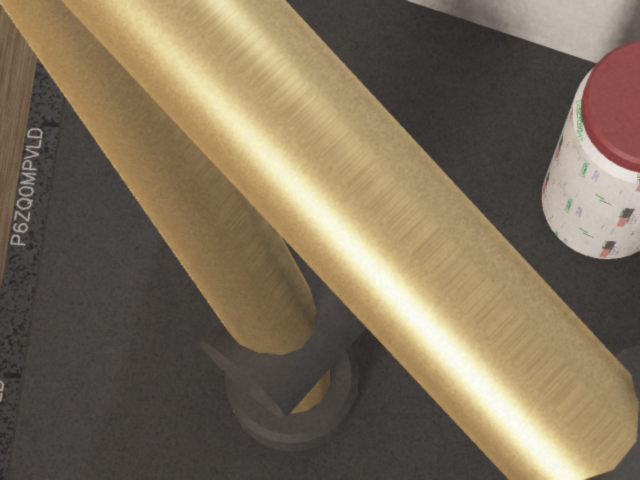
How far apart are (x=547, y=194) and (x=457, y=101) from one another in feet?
0.291

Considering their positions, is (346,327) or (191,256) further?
(346,327)

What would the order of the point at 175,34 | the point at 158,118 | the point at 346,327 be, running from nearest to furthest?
the point at 175,34, the point at 158,118, the point at 346,327

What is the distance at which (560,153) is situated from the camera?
2.532 feet

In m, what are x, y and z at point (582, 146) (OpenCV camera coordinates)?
(0.131, -0.047, 0.723)

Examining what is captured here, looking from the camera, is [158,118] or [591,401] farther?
[158,118]

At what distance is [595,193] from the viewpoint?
75.0cm

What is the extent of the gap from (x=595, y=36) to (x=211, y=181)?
373 millimetres

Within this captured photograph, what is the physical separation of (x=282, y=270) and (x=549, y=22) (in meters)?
0.306

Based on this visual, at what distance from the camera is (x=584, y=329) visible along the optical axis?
14.76 inches

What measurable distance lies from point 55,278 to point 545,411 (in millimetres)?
527

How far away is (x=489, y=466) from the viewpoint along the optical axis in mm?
805

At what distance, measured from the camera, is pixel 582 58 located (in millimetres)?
880

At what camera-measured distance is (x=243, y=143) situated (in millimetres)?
360

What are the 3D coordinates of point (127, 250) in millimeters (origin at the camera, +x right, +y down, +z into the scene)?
(-113, 6, 848)

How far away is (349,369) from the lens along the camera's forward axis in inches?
31.02

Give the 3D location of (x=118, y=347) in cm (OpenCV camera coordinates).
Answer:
(-11.6, 6.2, 83.0)

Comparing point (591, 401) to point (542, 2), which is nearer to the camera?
point (591, 401)

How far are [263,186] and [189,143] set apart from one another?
17.0cm

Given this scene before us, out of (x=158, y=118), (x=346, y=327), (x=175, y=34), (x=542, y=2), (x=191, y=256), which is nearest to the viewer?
(x=175, y=34)

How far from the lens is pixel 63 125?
34.40 inches

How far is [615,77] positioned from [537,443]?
1.260 feet

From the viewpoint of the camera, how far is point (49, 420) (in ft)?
2.684
